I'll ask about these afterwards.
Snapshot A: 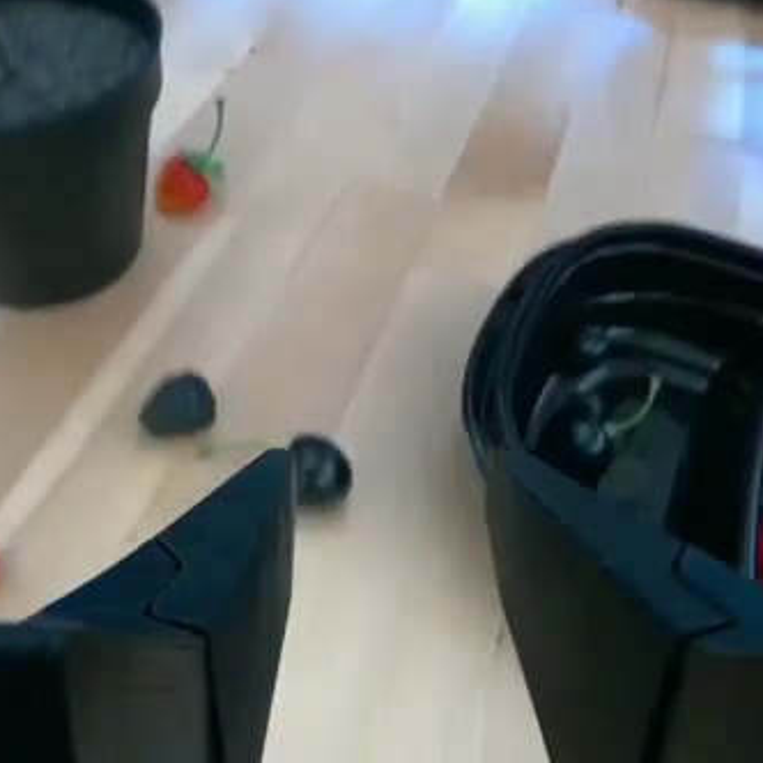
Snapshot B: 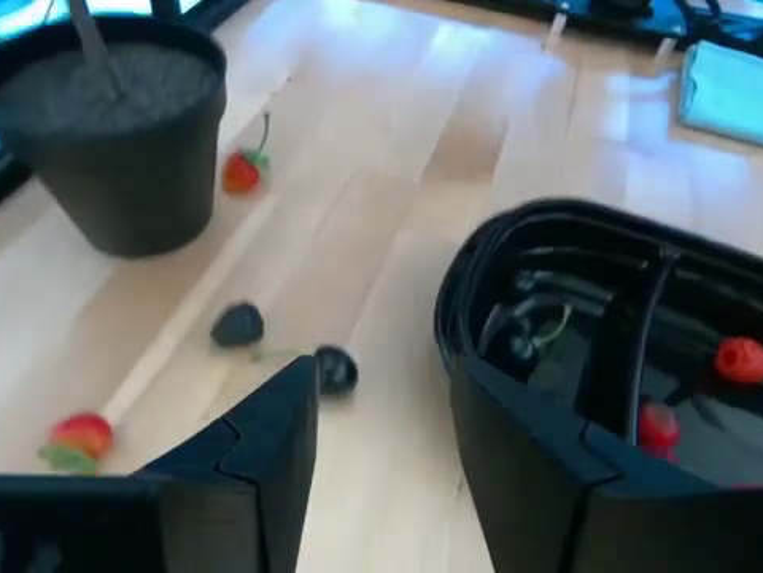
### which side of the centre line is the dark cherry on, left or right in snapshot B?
left

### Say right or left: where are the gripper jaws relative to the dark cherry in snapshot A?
right

